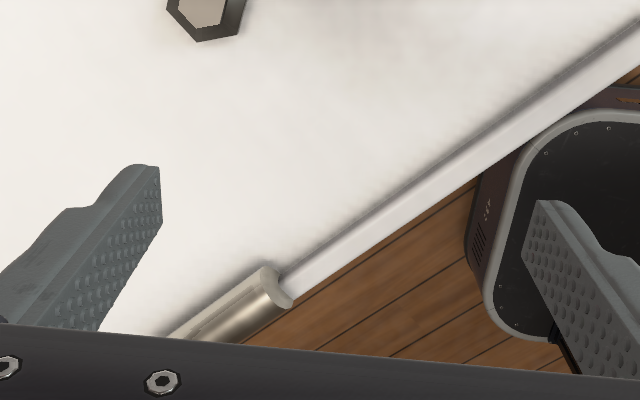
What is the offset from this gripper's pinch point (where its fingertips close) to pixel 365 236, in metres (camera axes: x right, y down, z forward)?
(0.024, 0.022, 0.208)

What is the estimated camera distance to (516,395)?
72mm

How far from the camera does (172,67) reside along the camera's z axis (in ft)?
1.107

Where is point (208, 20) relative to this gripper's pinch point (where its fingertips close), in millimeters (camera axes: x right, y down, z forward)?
(-71, -105, 142)

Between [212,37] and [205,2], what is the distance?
24 mm

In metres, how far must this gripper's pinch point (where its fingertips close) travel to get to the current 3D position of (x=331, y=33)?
0.191

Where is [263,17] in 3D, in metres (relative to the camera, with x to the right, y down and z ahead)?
(-0.034, -0.109, 0.322)

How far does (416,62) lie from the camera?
0.330m

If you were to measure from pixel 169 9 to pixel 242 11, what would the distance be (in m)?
0.042

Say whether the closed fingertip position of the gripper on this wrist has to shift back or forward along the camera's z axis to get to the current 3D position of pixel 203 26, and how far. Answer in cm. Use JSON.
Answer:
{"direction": "forward", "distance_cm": 14.4}

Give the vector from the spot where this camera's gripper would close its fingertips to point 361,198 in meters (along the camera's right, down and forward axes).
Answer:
(0.021, -0.005, 0.211)

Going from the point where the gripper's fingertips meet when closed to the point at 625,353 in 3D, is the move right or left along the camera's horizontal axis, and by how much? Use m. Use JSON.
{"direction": "right", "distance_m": 0.053}

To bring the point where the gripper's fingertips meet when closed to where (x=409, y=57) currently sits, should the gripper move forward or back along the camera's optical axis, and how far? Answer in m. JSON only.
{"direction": "forward", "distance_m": 0.166}

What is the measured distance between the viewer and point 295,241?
1.289 feet

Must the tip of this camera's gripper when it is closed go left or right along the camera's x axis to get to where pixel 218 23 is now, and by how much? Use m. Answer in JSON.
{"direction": "left", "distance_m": 0.065}

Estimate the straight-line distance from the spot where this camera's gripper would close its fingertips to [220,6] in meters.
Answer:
0.189

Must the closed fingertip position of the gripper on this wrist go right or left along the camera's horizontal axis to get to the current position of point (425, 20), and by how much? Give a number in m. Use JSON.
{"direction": "right", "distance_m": 0.055}

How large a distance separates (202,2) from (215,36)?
23 millimetres

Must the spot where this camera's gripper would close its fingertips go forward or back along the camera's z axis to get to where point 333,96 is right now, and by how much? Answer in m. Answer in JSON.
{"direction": "forward", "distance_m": 0.178}

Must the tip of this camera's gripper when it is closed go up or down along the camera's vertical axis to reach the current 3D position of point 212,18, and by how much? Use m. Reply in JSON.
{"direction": "up", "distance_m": 0.106}
